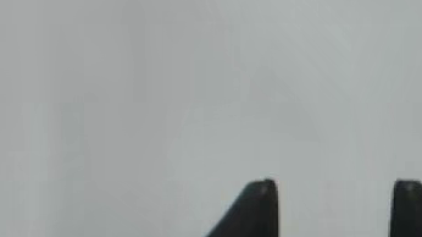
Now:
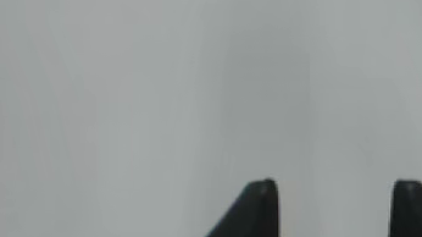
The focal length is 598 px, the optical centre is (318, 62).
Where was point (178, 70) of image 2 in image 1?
[50, 66]
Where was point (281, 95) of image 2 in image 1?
[171, 75]
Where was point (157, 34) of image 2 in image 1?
[19, 30]
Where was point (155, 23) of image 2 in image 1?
[14, 18]
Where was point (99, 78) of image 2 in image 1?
out of view
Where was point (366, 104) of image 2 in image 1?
[263, 68]
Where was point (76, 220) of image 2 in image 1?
out of view
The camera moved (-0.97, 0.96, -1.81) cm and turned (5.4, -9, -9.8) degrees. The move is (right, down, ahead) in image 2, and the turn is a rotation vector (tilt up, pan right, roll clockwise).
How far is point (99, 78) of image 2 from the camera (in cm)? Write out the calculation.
Match in image 1: out of view, so can't triangulate
Depth by eye ~ 39.0 cm
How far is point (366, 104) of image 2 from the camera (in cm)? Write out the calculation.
Match in image 1: (263, 68)
Lens distortion: small
With the camera's turn undone = (263, 68) rotated by (-5.4, 9, 9.8) degrees = (352, 123)
Disparity in y = 123 - 104 = 19 px
Pixels from centre = 123 - 62 = 61 px
Depth = (focal length * move down - pixels from centre * move ahead) / disparity = (598 * 0.96 - 61 * (-1.81)) / 19 = (574.08 - (-110.41)) / 19 = 684.49 / 19 = 36.0 cm
